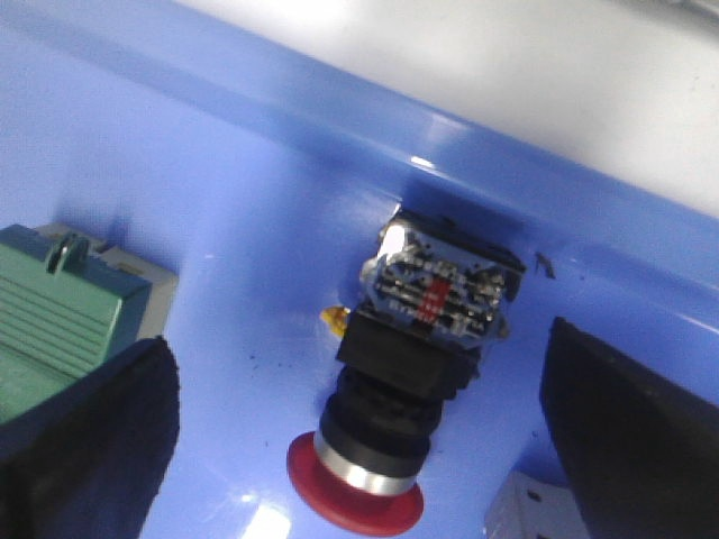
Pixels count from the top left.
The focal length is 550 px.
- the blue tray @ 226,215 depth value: 170mm
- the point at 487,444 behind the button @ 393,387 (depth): 25mm
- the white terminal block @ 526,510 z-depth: 146mm
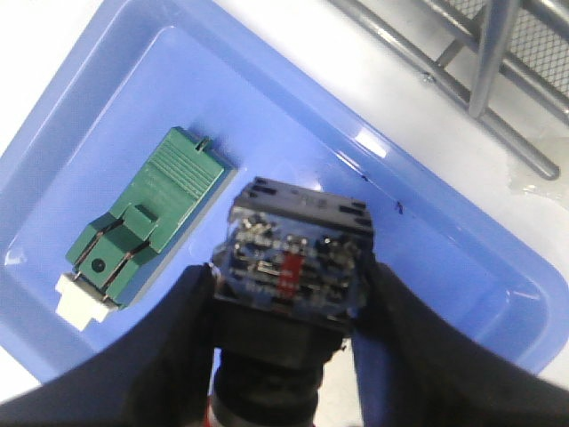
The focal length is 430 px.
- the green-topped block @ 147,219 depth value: 264mm
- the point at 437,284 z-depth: 272mm
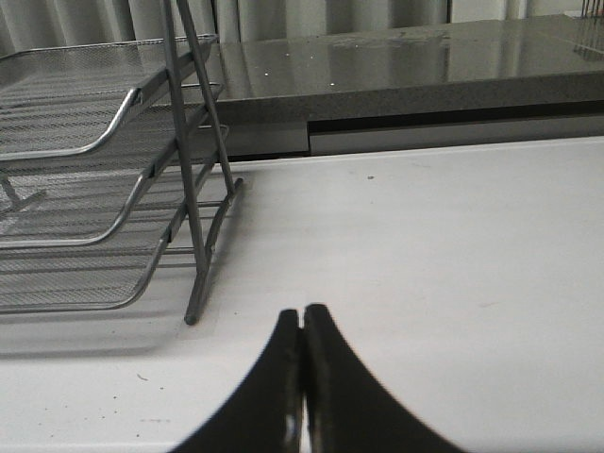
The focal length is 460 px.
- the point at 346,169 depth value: 639mm
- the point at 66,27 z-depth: 1287mm
